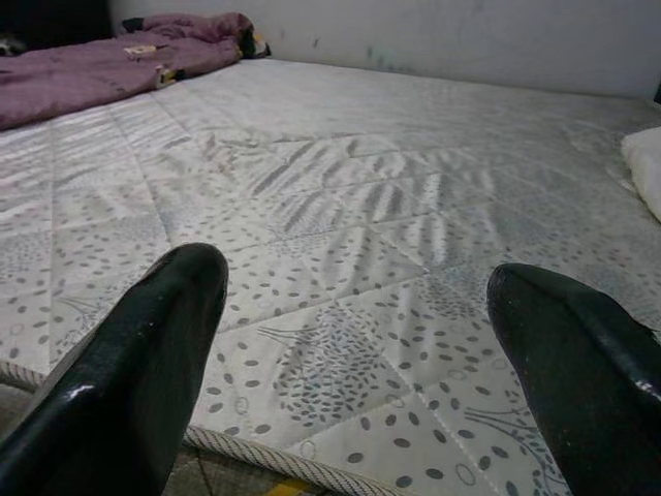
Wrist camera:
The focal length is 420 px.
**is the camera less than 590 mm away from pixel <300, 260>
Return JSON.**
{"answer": true}

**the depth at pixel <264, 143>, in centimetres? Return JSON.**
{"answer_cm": 66.9}

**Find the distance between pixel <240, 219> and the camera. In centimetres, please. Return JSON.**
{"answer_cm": 44.6}

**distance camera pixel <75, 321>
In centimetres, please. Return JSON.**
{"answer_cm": 30.1}

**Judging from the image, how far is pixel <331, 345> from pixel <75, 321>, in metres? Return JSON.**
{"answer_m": 0.184}

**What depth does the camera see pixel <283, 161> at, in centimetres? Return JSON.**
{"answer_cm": 60.1}

